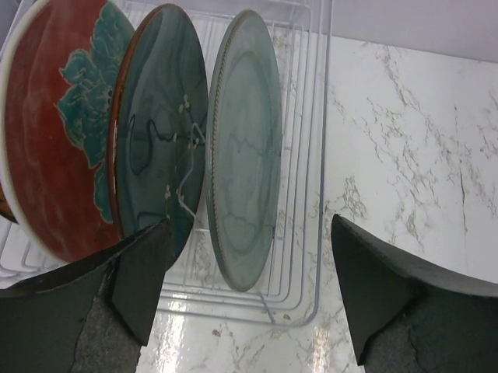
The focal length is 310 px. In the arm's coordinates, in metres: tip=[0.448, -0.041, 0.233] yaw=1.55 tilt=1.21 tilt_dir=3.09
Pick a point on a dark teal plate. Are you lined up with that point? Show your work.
Dark teal plate: pixel (156, 143)
Spot straight below the gripper: (242, 247)
Error right in the image ≈ -0.065 m
Error up in the image ≈ 0.073 m
Image right, in the arm's axes = (cos(yaw), sin(yaw)) = (cos(1.55), sin(1.55)) = (0.021, 1.000)
Image up, in the arm's axes = (-sin(yaw), cos(yaw)) = (-1.000, 0.021)
Move = error right × image right + error up × image up = -0.065 × (0.021, 1.000) + 0.073 × (-1.000, 0.021) = (-0.074, -0.063) m
Target = tip + move = (0.448, -0.041) + (-0.074, -0.063) = (0.374, -0.104) m
Length of the move = √((-0.074)² + (-0.063)²) = 0.097 m
Lined up (within 0.02 m)? 0.097 ≥ 0.02, so no
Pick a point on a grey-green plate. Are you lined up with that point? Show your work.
Grey-green plate: pixel (244, 109)
Spot straight below the gripper: (242, 247)
Error right in the image ≈ 0.000 m
Error up in the image ≈ 0.098 m
Image right, in the arm's axes = (cos(yaw), sin(yaw)) = (cos(1.55), sin(1.55)) = (0.021, 1.000)
Image up, in the arm's axes = (-sin(yaw), cos(yaw)) = (-1.000, 0.021)
Move = error right × image right + error up × image up = 0.000 × (0.021, 1.000) + 0.098 × (-1.000, 0.021) = (-0.098, 0.002) m
Target = tip + move = (0.448, -0.041) + (-0.098, 0.002) = (0.350, -0.039) m
Length of the move = √((-0.098)² + 0.002²) = 0.098 m
Lined up (within 0.02 m)? 0.098 ≥ 0.02, so no
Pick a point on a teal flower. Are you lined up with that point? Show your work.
Teal flower: pixel (90, 71)
Spot straight below the gripper: (242, 247)
Error right in the image ≈ -0.127 m
Error up in the image ≈ 0.140 m
Image right, in the arm's axes = (cos(yaw), sin(yaw)) = (cos(1.55), sin(1.55)) = (0.021, 1.000)
Image up, in the arm's axes = (-sin(yaw), cos(yaw)) = (-1.000, 0.021)
Move = error right × image right + error up × image up = -0.127 × (0.021, 1.000) + 0.140 × (-1.000, 0.021) = (-0.143, -0.124) m
Target = tip + move = (0.448, -0.041) + (-0.143, -0.124) = (0.305, -0.165) m
Length of the move = √((-0.143)² + (-0.124)²) = 0.189 m
Lined up (within 0.02 m)? 0.189 ≥ 0.02, so no
